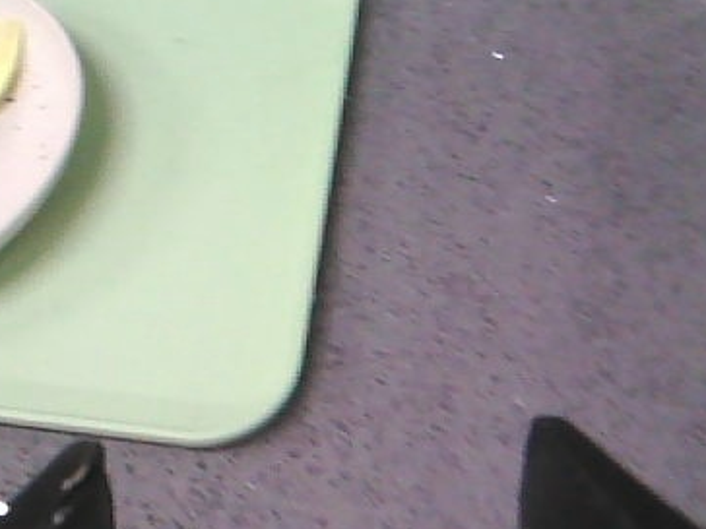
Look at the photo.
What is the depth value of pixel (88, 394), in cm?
approximately 33.6 cm

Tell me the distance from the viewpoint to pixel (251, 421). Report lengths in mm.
approximately 315 mm

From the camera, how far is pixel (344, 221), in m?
approximately 0.382 m

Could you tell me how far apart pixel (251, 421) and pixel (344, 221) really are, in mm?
approximately 101 mm

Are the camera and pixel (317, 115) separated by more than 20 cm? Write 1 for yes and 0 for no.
1

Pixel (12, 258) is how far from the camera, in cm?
approximately 37.3 cm

